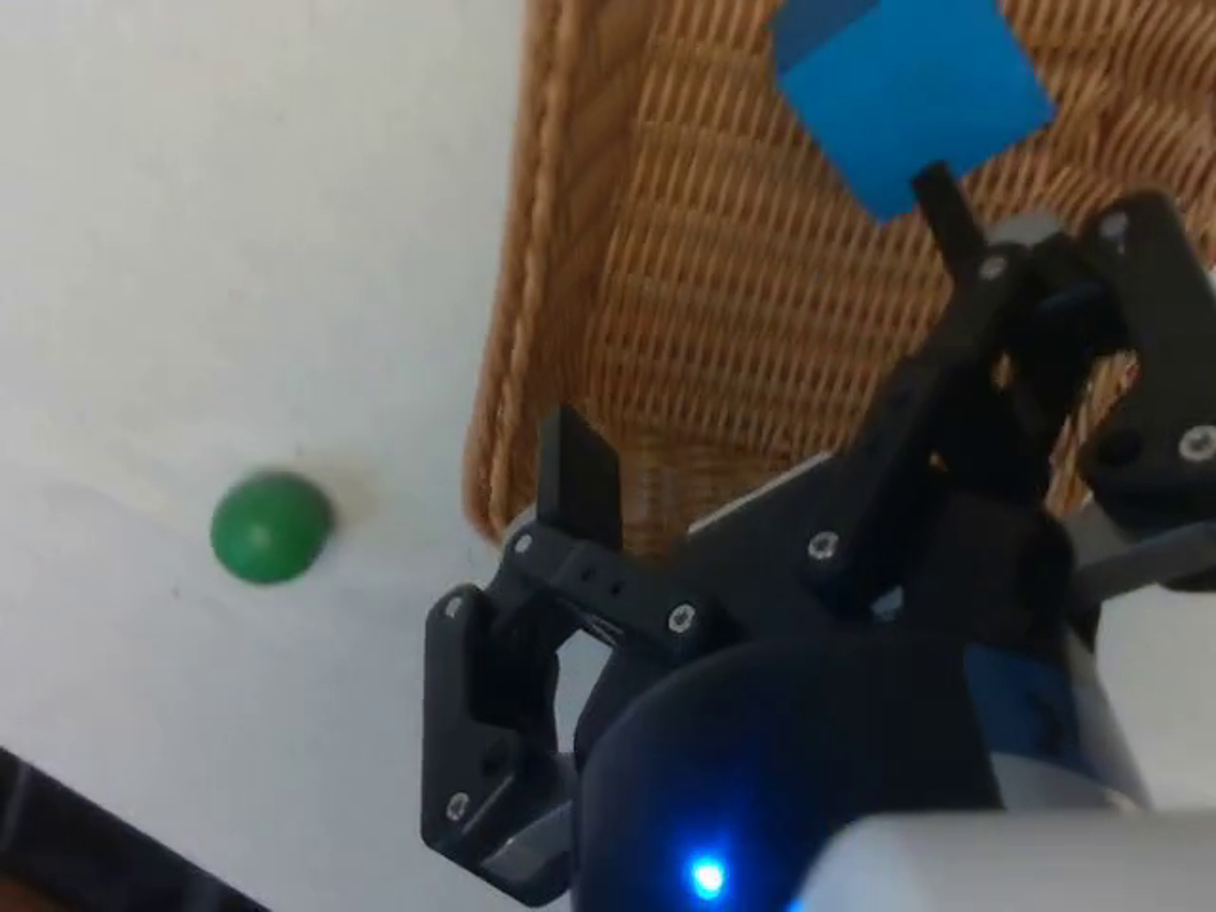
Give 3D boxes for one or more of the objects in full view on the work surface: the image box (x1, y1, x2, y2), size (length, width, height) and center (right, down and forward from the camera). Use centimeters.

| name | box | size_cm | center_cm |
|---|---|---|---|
| green ball | [211, 471, 334, 585] | [4.2, 3.0, 4.0] | [-13.0, 2.4, 45.7] |

